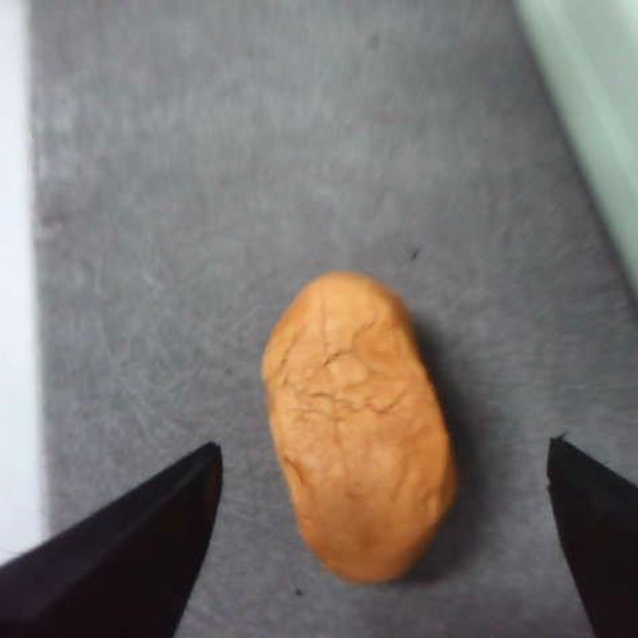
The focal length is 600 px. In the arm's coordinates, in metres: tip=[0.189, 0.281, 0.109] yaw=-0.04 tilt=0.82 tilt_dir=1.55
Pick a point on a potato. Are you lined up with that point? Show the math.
Potato: at (358, 423)
Where the gripper would land if lowered straight down: (388, 491)
Error right in the picture ~ -0.008 m
Error up in the picture ~ 0.018 m
Picture right, in the arm's axes = (cos(yaw), sin(yaw)) = (cos(-0.04), sin(-0.04)) = (0.999, -0.040)
Picture up, in the arm's axes = (-sin(yaw), cos(yaw)) = (0.040, 0.999)
Move = error right * picture right + error up * picture up = -0.008 * (0.999, -0.040) + 0.018 * (0.040, 0.999) = (-0.007, 0.018) m
Goal = tip + move = (0.189, 0.281) + (-0.007, 0.018) = (0.182, 0.299) m
Distance to move = sqrt((-0.007)**2 + 0.018**2) = 0.019 m
Lined up (within 0.02 m)? 0.019 < 0.02, so yes
